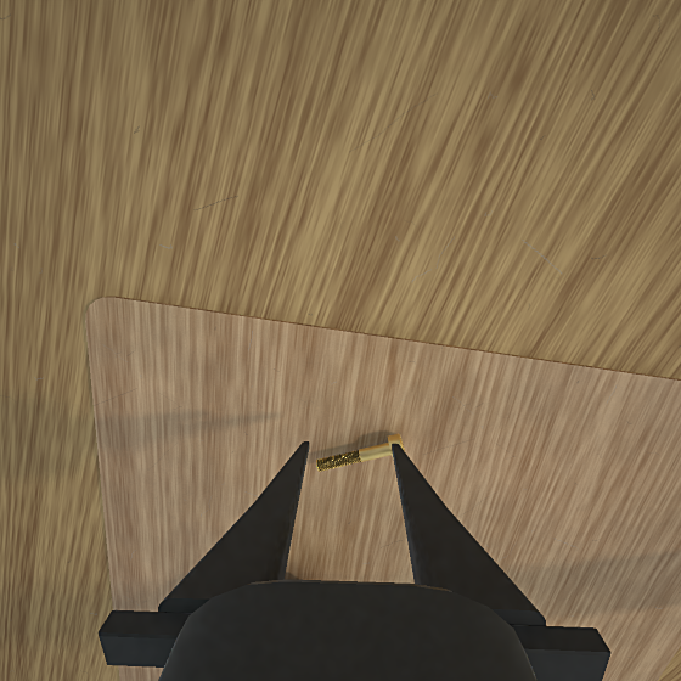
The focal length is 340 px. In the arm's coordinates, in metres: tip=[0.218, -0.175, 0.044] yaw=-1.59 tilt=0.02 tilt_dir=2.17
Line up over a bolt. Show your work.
Bolt: at (360, 455)
Where the gripper would land: (352, 400)
Gap right in the image ≈ 0.006 m
Gap up in the image ≈ -0.031 m
Image right, in the arm's axes = (cos(yaw), sin(yaw)) = (cos(-1.59), sin(-1.59)) = (-0.019, -1.000)
Image up, in the arm's axes = (-sin(yaw), cos(yaw)) = (1.000, -0.019)
Move = gap right × image right + gap up × image up = 0.006 × (-0.019, -1.000) + (-0.031) × (1.000, -0.019) = (-0.031, -0.005) m
New position = tip + move = (0.218, -0.175) + (-0.031, -0.005) = (0.187, -0.180) m
Distance to move = √((-0.031)² + (-0.005)²) = 0.031 m
Lined up before the move (within 0.02 m)? 0.031 ≥ 0.02, so no
